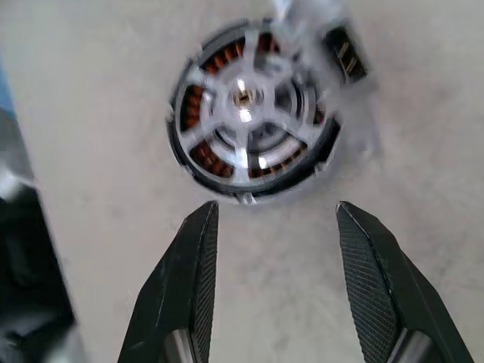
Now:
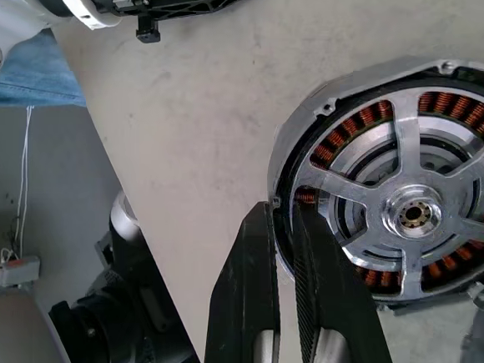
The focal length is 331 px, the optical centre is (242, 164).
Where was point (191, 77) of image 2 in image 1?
[109, 21]
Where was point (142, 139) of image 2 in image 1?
[55, 75]
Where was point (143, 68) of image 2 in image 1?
[69, 16]
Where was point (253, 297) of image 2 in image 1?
on the gripper
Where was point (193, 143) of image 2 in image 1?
[101, 74]
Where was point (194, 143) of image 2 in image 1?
[102, 74]
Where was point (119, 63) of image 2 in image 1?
[49, 11]
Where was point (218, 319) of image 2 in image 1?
on the gripper
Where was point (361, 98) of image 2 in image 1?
on the gripper
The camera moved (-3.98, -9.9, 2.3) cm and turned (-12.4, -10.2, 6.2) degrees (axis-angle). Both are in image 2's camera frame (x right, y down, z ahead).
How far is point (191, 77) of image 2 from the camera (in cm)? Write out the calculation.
Same point in image 1: (109, 21)
Lens distortion: small
With the camera's turn undone = (109, 21) rotated by (12.4, 10.2, -6.2) degrees = (143, -48)
Parallax in y = -48 - 77 = -125 px
Pixels from centre = -48 - 164 = -212 px
Depth = (focal length * move down - pixels from centre * move ahead) / parallax = (331 * (-9.9) - (-212) * 2.3) / (-125) = (-3276.9 - (-487.6)) / (-125) = -2789.3 / (-125) = 22.3 cm
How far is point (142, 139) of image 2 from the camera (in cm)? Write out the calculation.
Same point in image 1: (55, 75)
Lens distortion: small
With the camera's turn undone = (55, 75) rotated by (12.4, 10.2, -6.2) degrees = (104, 22)
Parallax in y = 22 - 139 = -117 px
Pixels from centre = 22 - 164 = -142 px
Depth = (focal length * move down - pixels from centre * move ahead) / parallax = (331 * (-9.9) - (-142) * 2.3) / (-117) = (-3276.9 - (-326.6)) / (-117) = -2950.3 / (-117) = 25.2 cm
